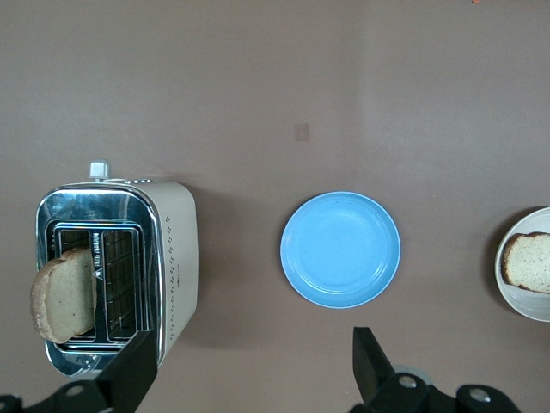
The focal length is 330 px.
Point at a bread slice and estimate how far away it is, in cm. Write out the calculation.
Location: (64, 296)
Opposite edges: (63, 253), (63, 342)
Apparent span = 342 − 253 = 89 px
Actual span ≈ 10.1 cm
Depth = focal length × actual span / apparent span = 330 × 10.1 / 89 = 37.4 cm
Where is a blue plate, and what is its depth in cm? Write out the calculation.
Location: (340, 245)
Opposite edges: (280, 249), (400, 249)
Apparent span = 400 − 280 = 120 px
Actual span ≈ 19.7 cm
Depth = focal length × actual span / apparent span = 330 × 19.7 / 120 = 54.2 cm
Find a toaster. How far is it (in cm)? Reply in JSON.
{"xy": [136, 224], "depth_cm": 38.8}
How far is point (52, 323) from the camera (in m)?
0.37
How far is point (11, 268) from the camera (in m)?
0.59
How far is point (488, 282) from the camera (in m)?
0.57
